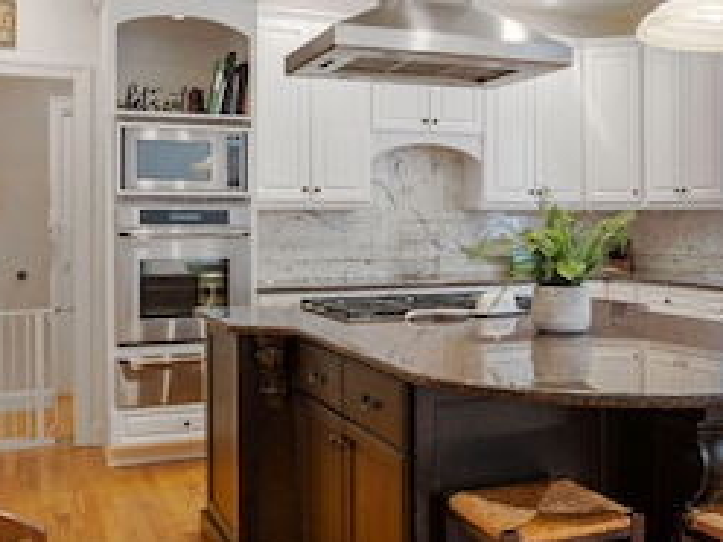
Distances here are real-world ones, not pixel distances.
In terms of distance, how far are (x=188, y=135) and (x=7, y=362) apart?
254cm

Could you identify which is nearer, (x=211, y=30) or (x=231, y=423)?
(x=231, y=423)

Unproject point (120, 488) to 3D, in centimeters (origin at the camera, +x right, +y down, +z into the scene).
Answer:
(-111, 102, 482)

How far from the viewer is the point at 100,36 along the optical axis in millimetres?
5459

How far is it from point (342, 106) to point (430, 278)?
1187 millimetres

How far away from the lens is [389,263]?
6294 mm

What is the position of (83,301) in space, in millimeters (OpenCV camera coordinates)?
(-1493, 161, 5610)

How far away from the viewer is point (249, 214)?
5.34 metres

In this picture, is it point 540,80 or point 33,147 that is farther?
point 33,147

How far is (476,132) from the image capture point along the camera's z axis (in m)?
6.12

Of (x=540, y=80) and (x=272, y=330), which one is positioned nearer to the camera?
(x=272, y=330)

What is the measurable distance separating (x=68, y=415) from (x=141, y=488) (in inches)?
88.1

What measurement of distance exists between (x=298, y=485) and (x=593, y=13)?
14.8 ft

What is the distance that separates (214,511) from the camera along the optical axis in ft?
12.6

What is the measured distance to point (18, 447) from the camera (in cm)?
568

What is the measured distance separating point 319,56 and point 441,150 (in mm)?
2728

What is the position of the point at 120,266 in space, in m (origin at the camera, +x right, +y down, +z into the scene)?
(-1.18, -0.03, 5.13)

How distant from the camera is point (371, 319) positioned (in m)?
3.47

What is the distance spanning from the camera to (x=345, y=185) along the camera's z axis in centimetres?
577

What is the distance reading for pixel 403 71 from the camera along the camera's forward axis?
13.4 ft

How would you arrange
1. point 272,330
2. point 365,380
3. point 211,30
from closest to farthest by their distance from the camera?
point 365,380 < point 272,330 < point 211,30

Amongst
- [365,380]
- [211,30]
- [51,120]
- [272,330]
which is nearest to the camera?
[365,380]

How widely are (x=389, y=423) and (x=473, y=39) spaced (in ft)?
5.91
